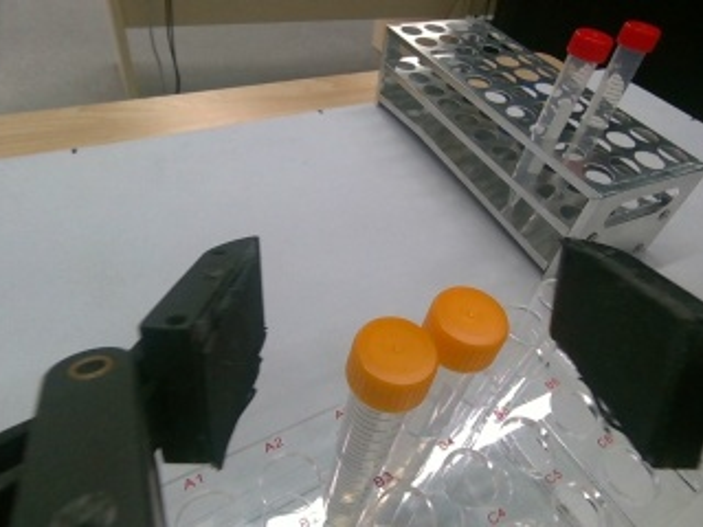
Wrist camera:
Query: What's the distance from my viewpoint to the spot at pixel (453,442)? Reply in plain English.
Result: The estimated depth of the spot at pixel (453,442) from the camera is 222mm.
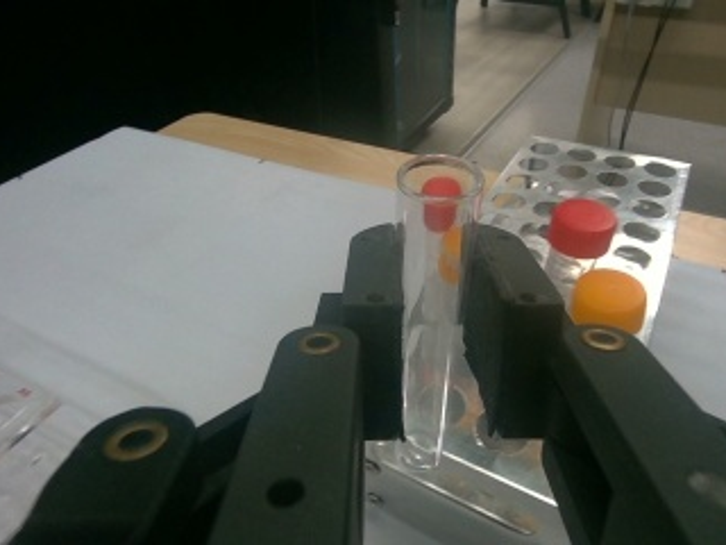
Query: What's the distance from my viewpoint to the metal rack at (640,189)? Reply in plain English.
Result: The estimated depth of the metal rack at (640,189) from the camera is 274mm.
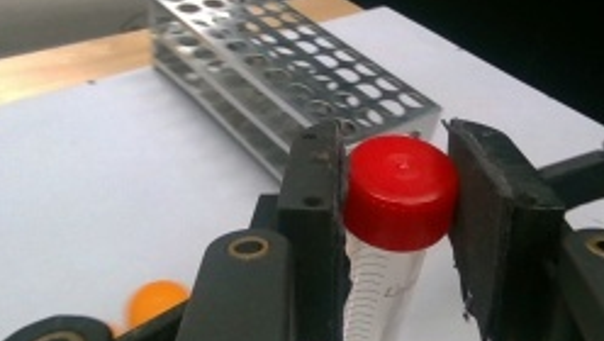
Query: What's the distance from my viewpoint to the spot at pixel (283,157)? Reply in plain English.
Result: The estimated depth of the spot at pixel (283,157) from the camera is 387mm.
